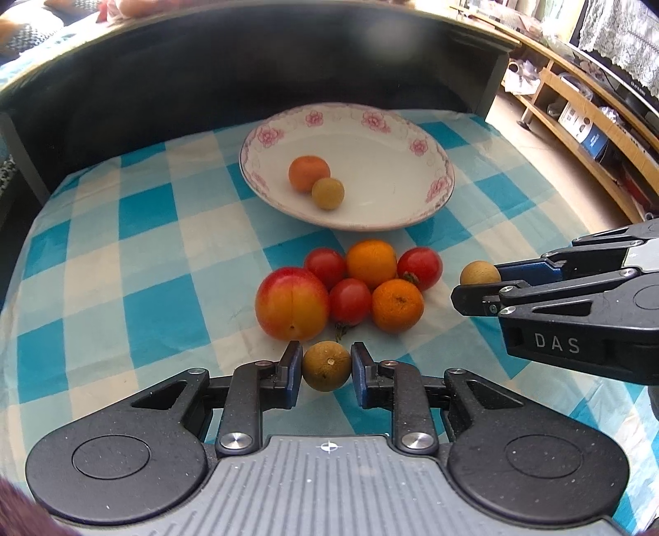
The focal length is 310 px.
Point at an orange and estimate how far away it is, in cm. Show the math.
Position in the image: (396, 309)
Endpoints: (397, 279), (397, 332)
Apparent size = 332 - 279 = 53 px
Physical size ~ 3.2 cm
Depth = focal length * physical size / apparent size = 310 * 3.2 / 53 = 18.7 cm
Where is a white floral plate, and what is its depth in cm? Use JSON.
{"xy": [396, 175], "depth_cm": 26.6}
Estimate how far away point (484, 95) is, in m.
0.348
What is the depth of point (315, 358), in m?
0.139
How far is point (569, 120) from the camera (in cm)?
81.3
